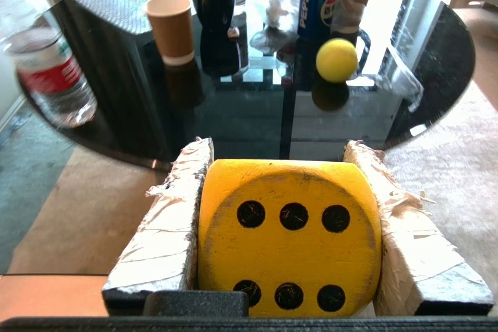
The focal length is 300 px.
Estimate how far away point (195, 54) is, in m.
0.560
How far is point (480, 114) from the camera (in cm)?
108.9
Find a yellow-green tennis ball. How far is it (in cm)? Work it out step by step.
Position in the image: (336, 56)
Endpoints: (322, 45), (350, 74)
Apparent size = √((350 - 322)² + (74 - 45)²) = 40 px
True size ≈ 6.4 cm
Distance from the camera = focal length × true size / apparent size = 300 × 6.4 / 40 = 48.0 cm
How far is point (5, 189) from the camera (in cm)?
91.1
